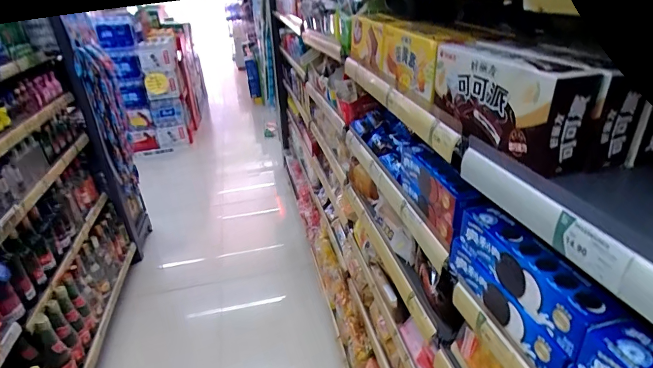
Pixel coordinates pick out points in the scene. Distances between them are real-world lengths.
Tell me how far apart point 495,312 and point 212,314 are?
73.99 inches

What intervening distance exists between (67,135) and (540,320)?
1798 mm

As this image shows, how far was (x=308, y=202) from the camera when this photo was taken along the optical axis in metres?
1.984

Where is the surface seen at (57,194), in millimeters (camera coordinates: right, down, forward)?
(-963, 36, 1413)

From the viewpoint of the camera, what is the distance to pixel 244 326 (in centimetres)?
215.8

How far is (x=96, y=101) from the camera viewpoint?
1565 mm

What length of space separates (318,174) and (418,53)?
1.277 meters

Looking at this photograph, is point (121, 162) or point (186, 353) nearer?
point (121, 162)

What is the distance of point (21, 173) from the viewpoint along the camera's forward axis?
1158 mm

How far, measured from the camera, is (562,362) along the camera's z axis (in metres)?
0.402

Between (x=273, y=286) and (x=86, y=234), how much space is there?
942mm

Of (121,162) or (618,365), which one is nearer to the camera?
(618,365)

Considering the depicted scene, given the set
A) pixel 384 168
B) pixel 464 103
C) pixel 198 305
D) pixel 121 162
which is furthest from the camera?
pixel 198 305

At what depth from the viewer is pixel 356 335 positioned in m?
1.263

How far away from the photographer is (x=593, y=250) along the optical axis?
1.072ft

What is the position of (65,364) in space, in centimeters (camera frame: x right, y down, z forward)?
(-82.2, 56.7, 124.2)

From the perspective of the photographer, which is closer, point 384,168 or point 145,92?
point 384,168

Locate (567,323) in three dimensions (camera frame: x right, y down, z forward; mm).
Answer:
(239, 138, 390)

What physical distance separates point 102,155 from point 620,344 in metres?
1.821

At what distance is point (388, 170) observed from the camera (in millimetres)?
858

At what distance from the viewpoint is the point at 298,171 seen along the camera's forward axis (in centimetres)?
226.0

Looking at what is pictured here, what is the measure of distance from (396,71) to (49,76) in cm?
118.1

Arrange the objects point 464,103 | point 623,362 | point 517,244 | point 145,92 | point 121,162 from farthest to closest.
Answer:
point 145,92
point 121,162
point 464,103
point 517,244
point 623,362
